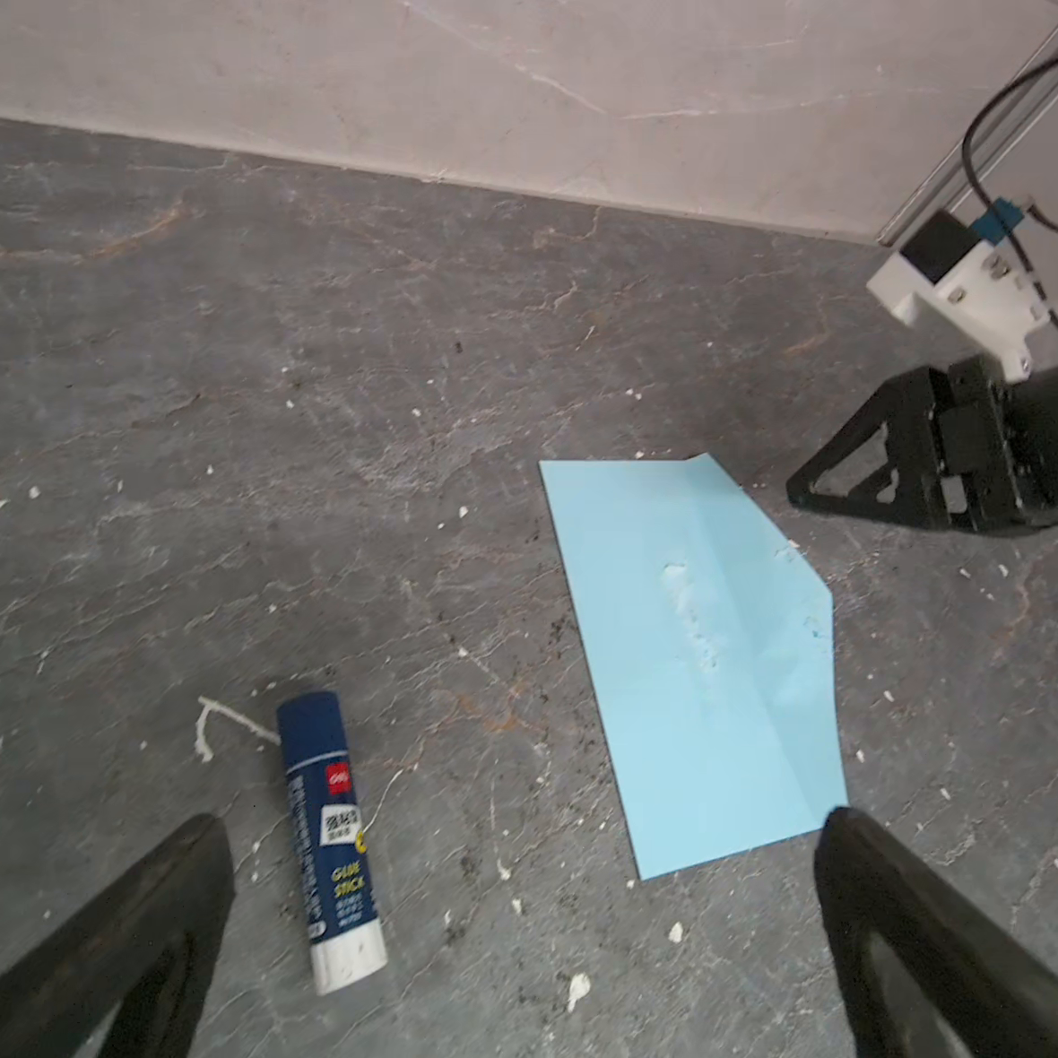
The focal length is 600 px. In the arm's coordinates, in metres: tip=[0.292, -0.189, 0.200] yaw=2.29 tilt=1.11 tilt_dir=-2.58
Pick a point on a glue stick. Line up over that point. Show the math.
Glue stick: pixel (344, 928)
Going straight down, the gripper lands at: (387, 922)
Gap right in the image ~ -0.015 m
Gap up in the image ~ -0.002 m
Image right, in the arm's axes = (cos(yaw), sin(yaw)) = (cos(2.29), sin(2.29)) = (-0.659, 0.752)
Image up, in the arm's axes = (-sin(yaw), cos(yaw)) = (-0.752, -0.659)
Move = gap right * image right + gap up * image up = -0.015 * (-0.659, 0.752) + (-0.002) * (-0.752, -0.659) = (0.011, -0.010) m
Goal = tip + move = (0.292, -0.189) + (0.011, -0.010) = (0.303, -0.199) m
Length of the move = sqrt(0.011**2 + (-0.010)**2) = 0.015 m
Lined up already (within 0.02 m)? 0.015 < 0.02, so yes
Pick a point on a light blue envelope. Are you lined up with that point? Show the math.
Light blue envelope: pixel (703, 602)
Going straight down, the gripper lands at: (387, 922)
Gap right in the image ~ 0.173 m
Gap up in the image ~ 0.154 m
Image right, in the arm's axes = (cos(yaw), sin(yaw)) = (cos(2.29), sin(2.29)) = (-0.659, 0.752)
Image up, in the arm's axes = (-sin(yaw), cos(yaw)) = (-0.752, -0.659)
Move = gap right * image right + gap up * image up = 0.173 * (-0.659, 0.752) + 0.154 * (-0.752, -0.659) = (-0.230, 0.029) m
Goal = tip + move = (0.292, -0.189) + (-0.230, 0.029) = (0.062, -0.160) m
Length of the move = sqrt((-0.230)**2 + 0.029**2) = 0.232 m
Lined up (within 0.02 m)? 0.232 >= 0.02, so no
